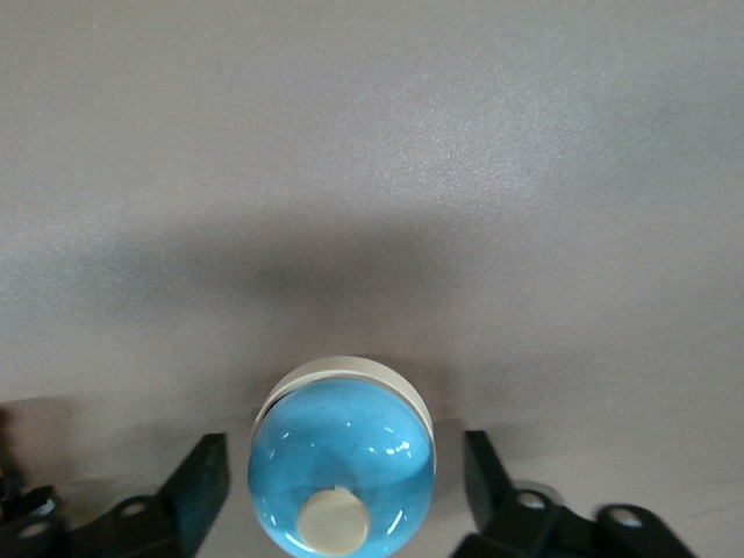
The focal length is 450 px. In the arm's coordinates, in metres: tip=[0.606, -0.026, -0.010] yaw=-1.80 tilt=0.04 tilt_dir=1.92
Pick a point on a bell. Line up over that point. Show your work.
Bell: at (343, 457)
Going straight down, the gripper lands at: (344, 444)
Offset right in the image ≈ 0.004 m
Offset up in the image ≈ 0.017 m (measured parallel to the ground, though from here the point appears below the landing spot)
Image right, in the arm's axes = (cos(yaw), sin(yaw)) = (cos(-1.80), sin(-1.80)) = (-0.227, -0.974)
Image up, in the arm's axes = (-sin(yaw), cos(yaw)) = (0.974, -0.227)
Move = offset right × image right + offset up × image up = 0.004 × (-0.227, -0.974) + 0.017 × (0.974, -0.227) = (0.016, -0.008) m
New position = tip + move = (0.606, -0.026) + (0.016, -0.008) = (0.622, -0.034) m
Length of the move = √(0.016² + (-0.008)²) = 0.018 m
Lined up already (within 0.02 m)? 0.018 < 0.02, so yes
